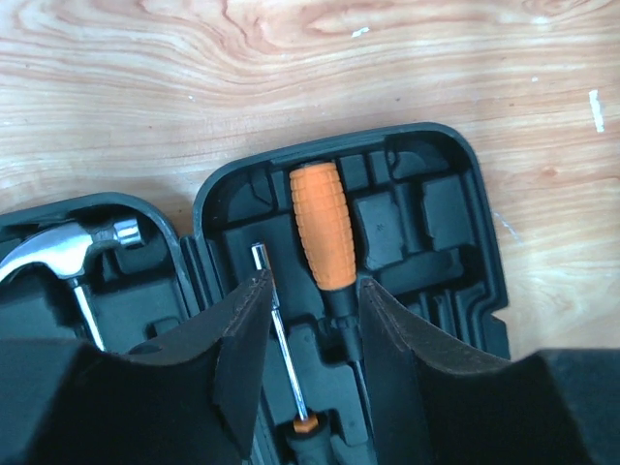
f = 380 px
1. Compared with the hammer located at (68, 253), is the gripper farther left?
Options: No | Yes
No
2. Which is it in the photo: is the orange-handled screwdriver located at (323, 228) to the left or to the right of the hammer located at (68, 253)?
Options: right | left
right
